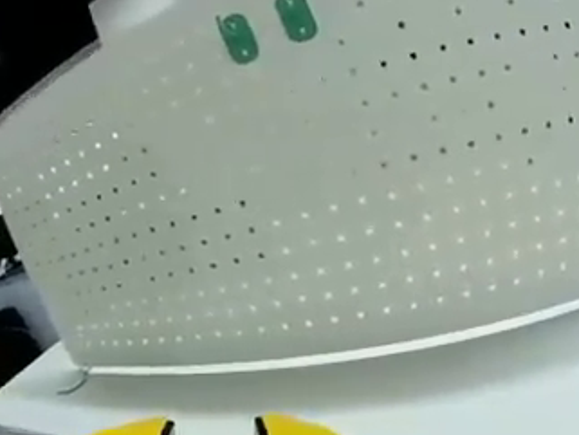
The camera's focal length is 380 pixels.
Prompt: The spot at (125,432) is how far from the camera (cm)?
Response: 7.9 centimetres

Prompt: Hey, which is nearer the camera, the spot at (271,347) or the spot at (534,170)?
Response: The spot at (534,170)

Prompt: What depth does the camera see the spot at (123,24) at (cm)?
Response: 247.8 centimetres

